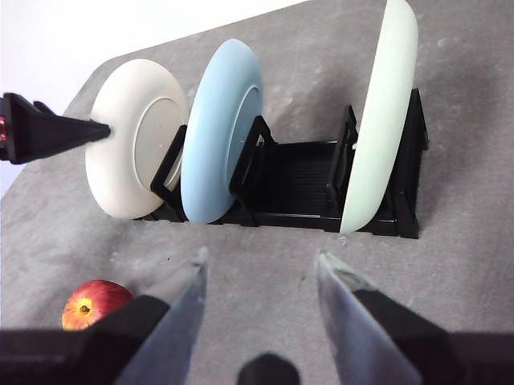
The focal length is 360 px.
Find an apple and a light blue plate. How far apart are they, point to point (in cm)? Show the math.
Apple: at (97, 297), depth: about 39.9 cm
Light blue plate: at (227, 103), depth: about 31.3 cm
Offset across the image: about 24.4 cm
Depth offset = 39.9 - 31.3 = 8.6 cm
Distance = sqrt(offset across the image^2 + depth offset^2) = sqrt(24.4^2 + 8.6^2) = 25.9 cm
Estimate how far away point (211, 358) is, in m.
0.366
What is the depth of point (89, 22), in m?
0.867
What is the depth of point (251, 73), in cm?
35.6
